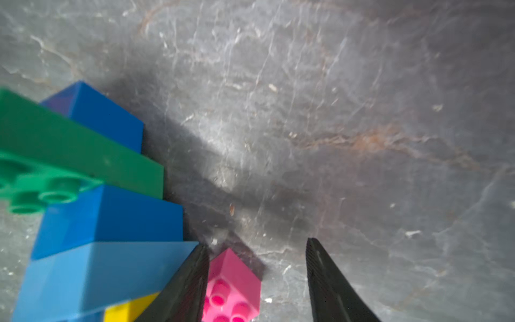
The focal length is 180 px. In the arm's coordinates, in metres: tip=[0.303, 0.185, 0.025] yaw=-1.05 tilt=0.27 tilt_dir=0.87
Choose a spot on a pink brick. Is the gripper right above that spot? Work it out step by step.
Pink brick: at (233, 293)
Spot straight below the gripper: (256, 239)
Gap right in the image ≈ -0.011 m
Gap up in the image ≈ -0.019 m
Image right, in the arm's axes = (cos(yaw), sin(yaw)) = (cos(-1.05), sin(-1.05)) = (0.498, -0.867)
Image up, in the arm's axes = (-sin(yaw), cos(yaw)) = (0.867, 0.498)
Move = gap right × image right + gap up × image up = -0.011 × (0.498, -0.867) + (-0.019) × (0.867, 0.498) = (-0.022, 0.000) m
Goal = tip + move = (0.303, 0.185) + (-0.022, 0.000) = (0.281, 0.185) m
Distance to move = √((-0.022)² + 0.000²) = 0.022 m
Lined up (within 0.02 m)? 0.022 ≥ 0.02, so no
